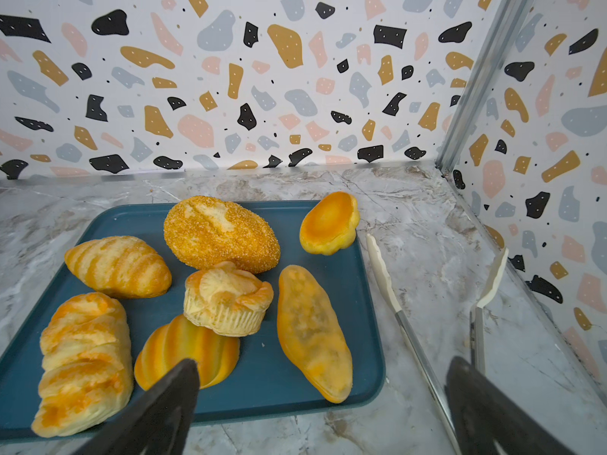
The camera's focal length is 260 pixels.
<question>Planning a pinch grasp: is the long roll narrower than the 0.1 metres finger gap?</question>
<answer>Yes.</answer>
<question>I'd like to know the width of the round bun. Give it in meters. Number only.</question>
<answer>0.070</answer>
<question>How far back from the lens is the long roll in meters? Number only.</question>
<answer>0.252</answer>
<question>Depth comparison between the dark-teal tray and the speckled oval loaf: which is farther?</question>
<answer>speckled oval loaf</answer>
